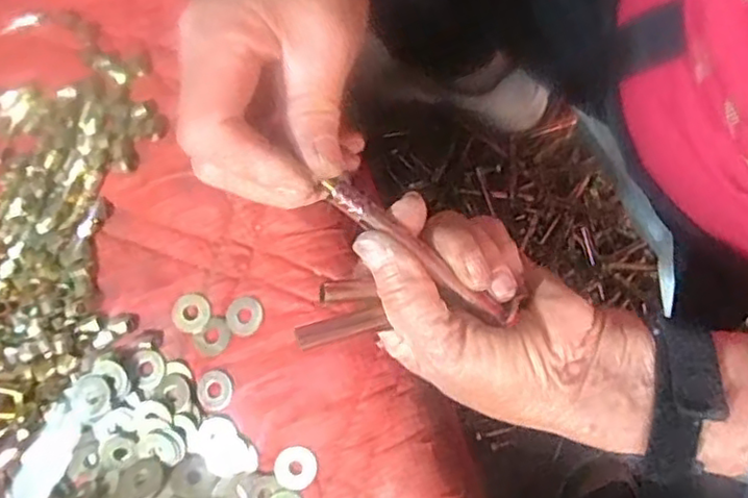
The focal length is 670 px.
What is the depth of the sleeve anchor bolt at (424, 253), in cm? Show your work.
Edges: (325, 181), (499, 323)
True size: about 9.3 cm
Size in pixels = sqrt((499 - 325)^2 + (323 - 181)^2) = 225 px
Distance from the camera = focal length * true size / size in pixels = 670 * 9.3 / 225 = 27.7 cm
